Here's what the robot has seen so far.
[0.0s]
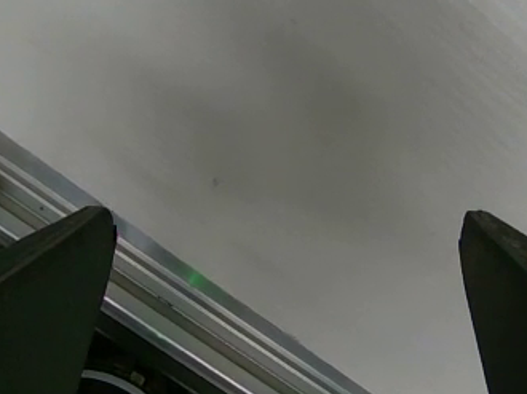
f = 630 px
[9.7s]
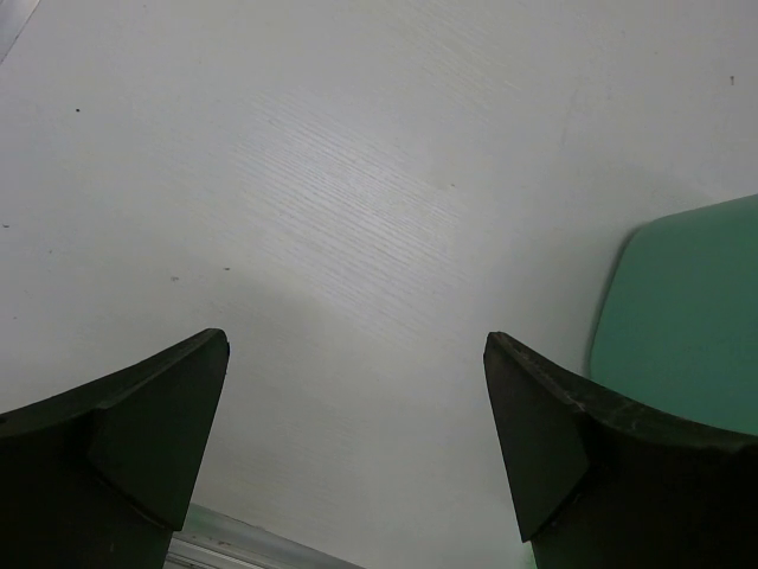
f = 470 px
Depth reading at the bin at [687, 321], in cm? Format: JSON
{"value_cm": 30.4}

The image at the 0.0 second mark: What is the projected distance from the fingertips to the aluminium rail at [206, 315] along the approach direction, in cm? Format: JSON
{"value_cm": 4.9}

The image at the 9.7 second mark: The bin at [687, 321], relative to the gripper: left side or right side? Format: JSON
{"value": "right"}

